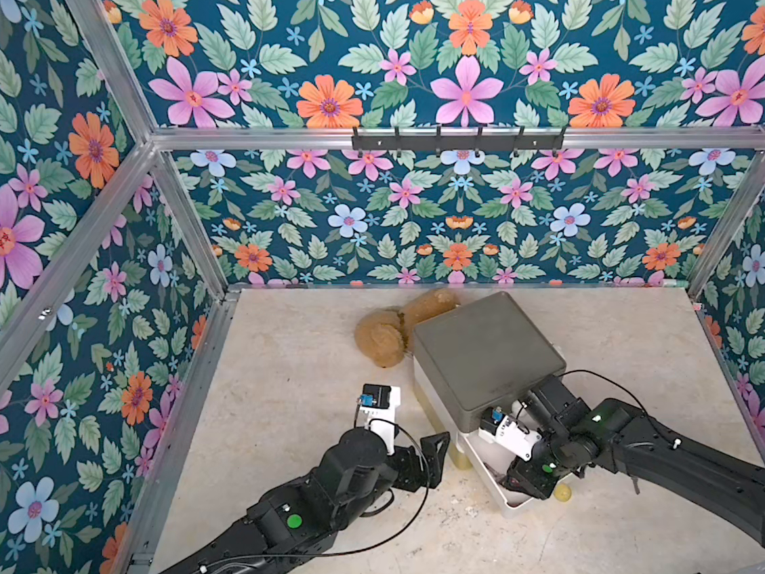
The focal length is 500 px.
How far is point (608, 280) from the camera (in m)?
1.261
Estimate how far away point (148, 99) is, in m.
0.910
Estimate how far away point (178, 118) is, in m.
0.938
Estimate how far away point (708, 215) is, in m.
1.116
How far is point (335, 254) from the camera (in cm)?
119.4
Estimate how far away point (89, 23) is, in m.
0.786
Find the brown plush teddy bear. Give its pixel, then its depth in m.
(386, 335), 0.993 m
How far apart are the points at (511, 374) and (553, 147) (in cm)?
45.1
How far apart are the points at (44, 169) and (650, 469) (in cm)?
91.9
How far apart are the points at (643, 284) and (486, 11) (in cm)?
75.3
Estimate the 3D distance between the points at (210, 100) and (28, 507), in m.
0.720
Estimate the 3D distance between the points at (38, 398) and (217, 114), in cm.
56.9
